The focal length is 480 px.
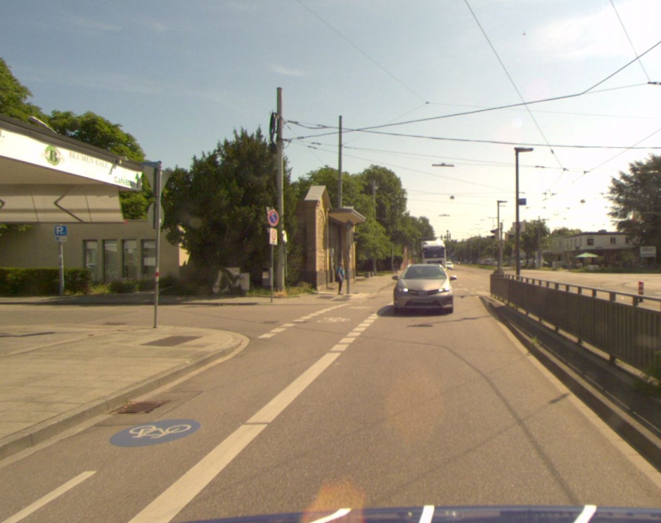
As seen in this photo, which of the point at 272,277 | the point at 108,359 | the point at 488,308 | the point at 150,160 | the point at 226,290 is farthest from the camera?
the point at 150,160

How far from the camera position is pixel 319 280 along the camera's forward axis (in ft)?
79.3

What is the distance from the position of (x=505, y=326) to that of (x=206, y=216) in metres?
13.1

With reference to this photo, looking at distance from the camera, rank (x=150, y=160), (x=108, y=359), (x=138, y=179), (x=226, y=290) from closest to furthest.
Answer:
(x=108, y=359), (x=138, y=179), (x=226, y=290), (x=150, y=160)

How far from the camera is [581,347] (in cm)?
684

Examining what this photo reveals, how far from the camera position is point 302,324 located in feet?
41.5

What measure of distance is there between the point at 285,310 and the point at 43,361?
845 centimetres

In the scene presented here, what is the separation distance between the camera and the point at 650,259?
224 feet

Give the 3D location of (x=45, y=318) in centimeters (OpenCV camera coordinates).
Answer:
(-779, 163, 1566)

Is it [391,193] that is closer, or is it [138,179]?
[138,179]

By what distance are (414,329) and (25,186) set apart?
27.9 ft

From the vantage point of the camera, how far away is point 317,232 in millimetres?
23900

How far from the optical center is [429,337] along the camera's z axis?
33.4ft

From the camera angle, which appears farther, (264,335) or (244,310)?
(244,310)

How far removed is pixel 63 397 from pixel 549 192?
24.9m

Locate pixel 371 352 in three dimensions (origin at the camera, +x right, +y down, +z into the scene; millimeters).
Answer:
(844, 1675, 8785)

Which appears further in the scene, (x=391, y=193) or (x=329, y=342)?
(x=391, y=193)

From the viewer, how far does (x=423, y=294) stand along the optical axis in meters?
13.0

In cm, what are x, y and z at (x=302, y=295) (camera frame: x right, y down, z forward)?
(-96, 149, 2131)

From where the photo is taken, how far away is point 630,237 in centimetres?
6779

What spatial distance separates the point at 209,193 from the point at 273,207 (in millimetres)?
2775

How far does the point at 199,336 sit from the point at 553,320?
7802 mm

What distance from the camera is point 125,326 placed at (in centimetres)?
1356
